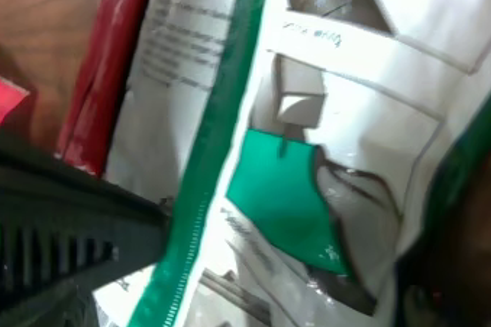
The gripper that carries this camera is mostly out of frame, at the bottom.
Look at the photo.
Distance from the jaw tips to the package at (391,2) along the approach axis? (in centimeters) ~2.4 centimeters
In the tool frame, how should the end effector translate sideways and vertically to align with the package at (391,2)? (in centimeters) 3.1 centimeters right; 5.9 centimeters up
